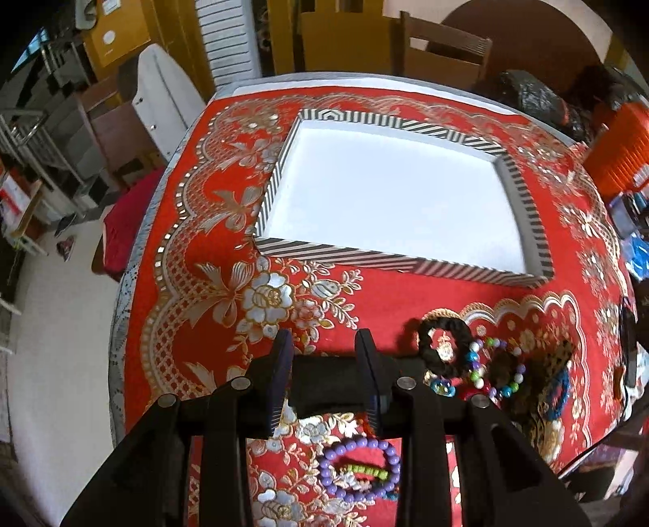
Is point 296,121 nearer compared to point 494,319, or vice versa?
point 494,319

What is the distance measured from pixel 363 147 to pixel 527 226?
254 millimetres

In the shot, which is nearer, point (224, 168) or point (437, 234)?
point (437, 234)

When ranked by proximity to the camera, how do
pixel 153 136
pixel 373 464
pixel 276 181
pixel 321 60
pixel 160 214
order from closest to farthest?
pixel 373 464, pixel 276 181, pixel 160 214, pixel 153 136, pixel 321 60

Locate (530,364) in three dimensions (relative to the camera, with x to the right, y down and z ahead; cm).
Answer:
(20.2, 9.1, 17.0)

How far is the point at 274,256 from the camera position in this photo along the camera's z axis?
0.242m

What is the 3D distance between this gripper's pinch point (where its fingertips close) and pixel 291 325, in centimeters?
9.4

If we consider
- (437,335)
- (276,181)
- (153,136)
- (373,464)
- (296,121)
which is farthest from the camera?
(153,136)

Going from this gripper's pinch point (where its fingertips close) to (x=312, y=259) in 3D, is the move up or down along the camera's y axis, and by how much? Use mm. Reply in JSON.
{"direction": "up", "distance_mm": 47}

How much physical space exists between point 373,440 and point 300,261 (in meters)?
0.180

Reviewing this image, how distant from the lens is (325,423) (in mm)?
183

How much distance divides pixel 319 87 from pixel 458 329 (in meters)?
0.499

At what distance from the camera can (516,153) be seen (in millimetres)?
346

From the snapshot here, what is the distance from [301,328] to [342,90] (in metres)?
0.462

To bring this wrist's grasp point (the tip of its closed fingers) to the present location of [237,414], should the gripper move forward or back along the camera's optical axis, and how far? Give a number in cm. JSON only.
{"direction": "back", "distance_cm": 6.6}

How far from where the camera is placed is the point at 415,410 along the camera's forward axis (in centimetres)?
6.3

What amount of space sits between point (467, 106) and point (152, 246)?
0.666m

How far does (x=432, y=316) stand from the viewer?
0.723 feet

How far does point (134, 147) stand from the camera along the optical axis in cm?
65.2

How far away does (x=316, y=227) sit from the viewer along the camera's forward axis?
0.258 m

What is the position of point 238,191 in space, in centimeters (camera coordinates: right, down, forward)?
(-10.7, -9.9, 28.5)

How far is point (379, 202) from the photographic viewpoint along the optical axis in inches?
10.71

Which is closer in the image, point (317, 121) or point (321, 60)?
point (317, 121)

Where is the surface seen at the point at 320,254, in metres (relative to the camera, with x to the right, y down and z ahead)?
(-0.004, -0.016, 0.225)

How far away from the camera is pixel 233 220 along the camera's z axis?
10.49 inches

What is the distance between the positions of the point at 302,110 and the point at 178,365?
0.358 m

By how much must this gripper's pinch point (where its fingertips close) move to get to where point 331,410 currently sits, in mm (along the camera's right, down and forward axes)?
(5, 70, 38)
